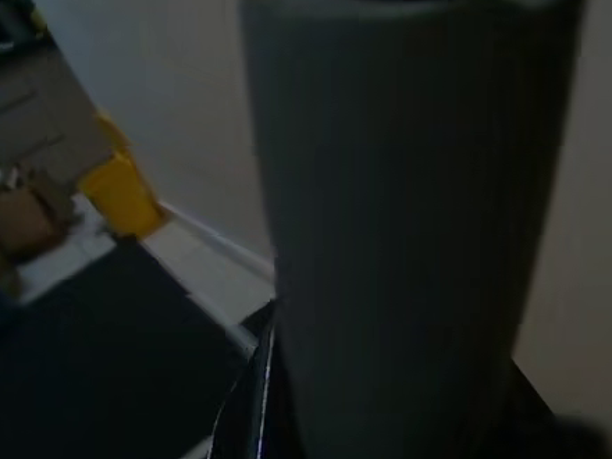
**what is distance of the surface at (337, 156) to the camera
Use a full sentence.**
From where the picture was taken, the surface at (337, 156) is about 4.1 cm away.

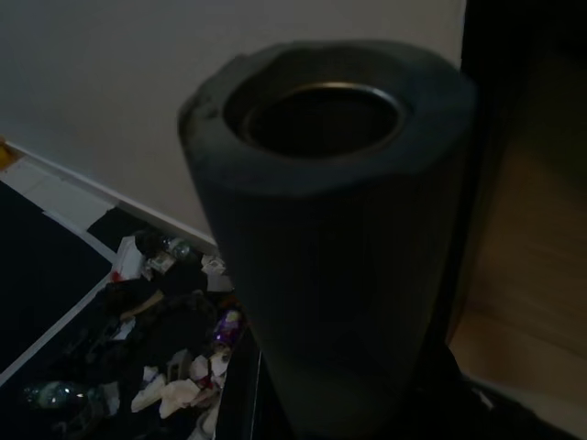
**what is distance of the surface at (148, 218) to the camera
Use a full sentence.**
From where the picture was taken, the surface at (148, 218) is about 77.6 cm away.

